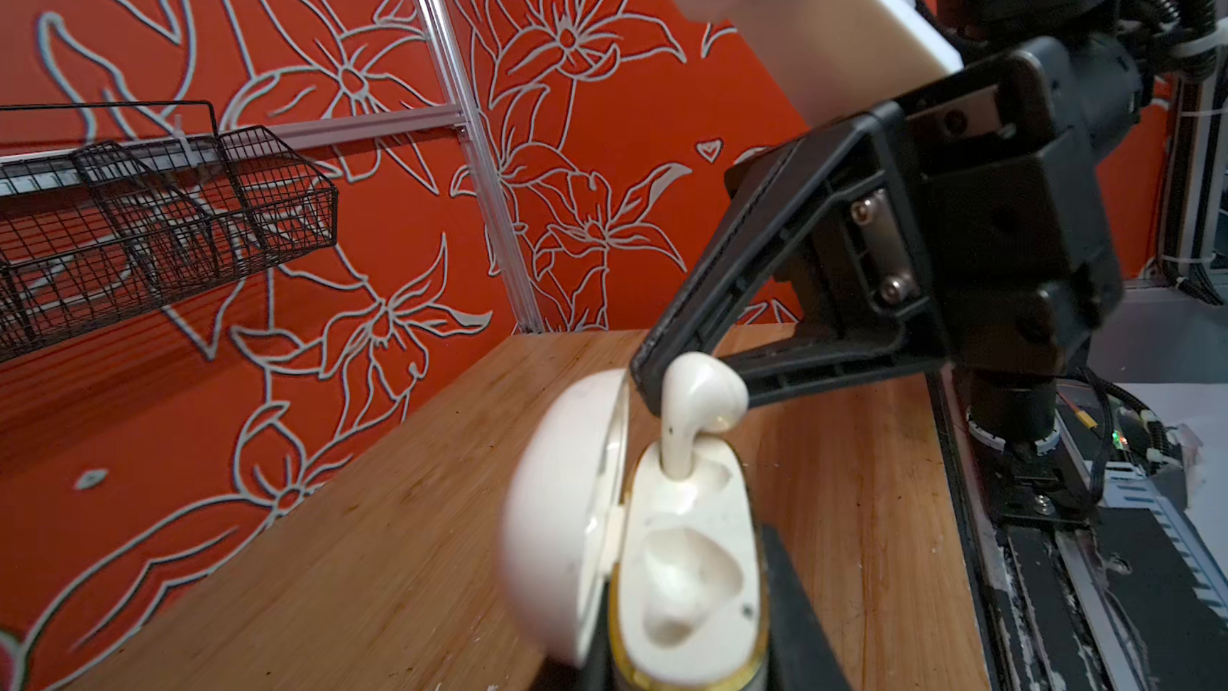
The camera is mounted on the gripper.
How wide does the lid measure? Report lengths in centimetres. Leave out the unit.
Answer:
1.5
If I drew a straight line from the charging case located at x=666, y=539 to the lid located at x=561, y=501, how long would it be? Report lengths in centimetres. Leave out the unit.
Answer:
1.6
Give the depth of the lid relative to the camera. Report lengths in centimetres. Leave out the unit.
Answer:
6.7
